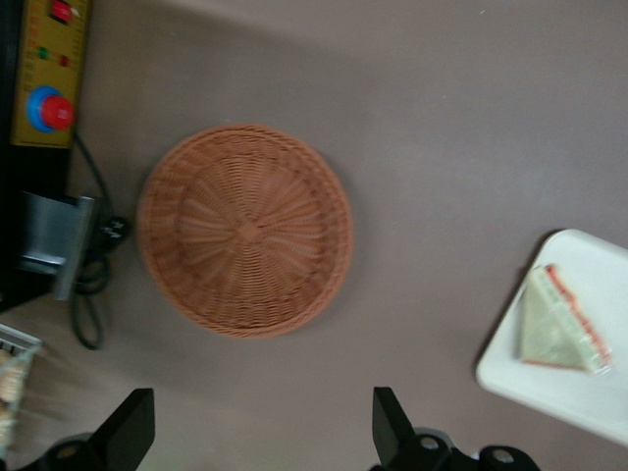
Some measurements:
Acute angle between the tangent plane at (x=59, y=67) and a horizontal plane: 89°
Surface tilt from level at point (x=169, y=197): 46°
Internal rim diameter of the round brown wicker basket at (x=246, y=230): 28 cm
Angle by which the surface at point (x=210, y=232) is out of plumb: 88°
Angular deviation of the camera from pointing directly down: 11°
